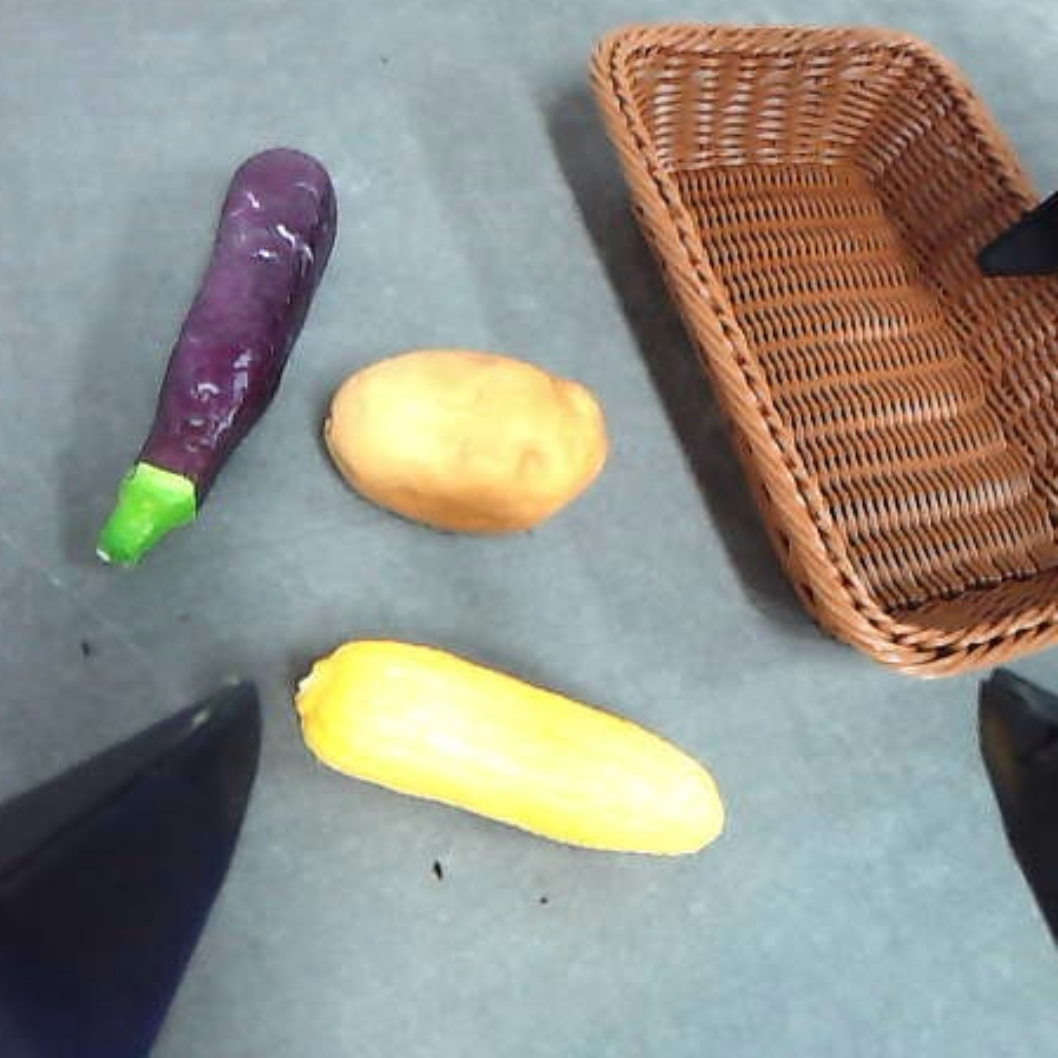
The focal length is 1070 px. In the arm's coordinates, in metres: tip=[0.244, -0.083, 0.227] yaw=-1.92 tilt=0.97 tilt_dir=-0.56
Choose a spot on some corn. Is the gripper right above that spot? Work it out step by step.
Corn: at (510, 748)
Where the gripper would land: (404, 991)
Error right in the picture ≈ 0.019 m
Error up in the picture ≈ 0.059 m
Picture right, in the arm's axes = (cos(yaw), sin(yaw)) = (cos(-1.92), sin(-1.92)) = (-0.342, -0.940)
Picture up, in the arm's axes = (-sin(yaw), cos(yaw)) = (0.940, -0.342)
Move = error right · picture right + error up · picture up = 0.019 · (-0.342, -0.940) + 0.059 · (0.940, -0.342) = (0.049, -0.038) m
Goal = tip + move = (0.244, -0.083) + (0.049, -0.038) = (0.293, -0.121) m
Length of the move = √(0.049² + (-0.038)²) = 0.062 m
Lined up (within 0.02 m)? 0.062 ≥ 0.02, so no
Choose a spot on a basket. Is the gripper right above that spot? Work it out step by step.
Basket: at (922, 637)
Where the gripper would land: (404, 991)
Error right in the picture ≈ 0.147 m
Error up in the picture ≈ 0.100 m
Picture right, in the arm's axes = (cos(yaw), sin(yaw)) = (cos(-1.92), sin(-1.92)) = (-0.342, -0.940)
Picture up, in the arm's axes = (-sin(yaw), cos(yaw)) = (0.940, -0.342)
Move = error right · picture right + error up · picture up = 0.147 · (-0.342, -0.940) + 0.100 · (0.940, -0.342) = (0.044, -0.172) m
Goal = tip + move = (0.244, -0.083) + (0.044, -0.172) = (0.288, -0.255) m
Length of the move = √(0.044² + (-0.172)²) = 0.178 m
Lined up (within 0.02 m)? 0.178 ≥ 0.02, so no
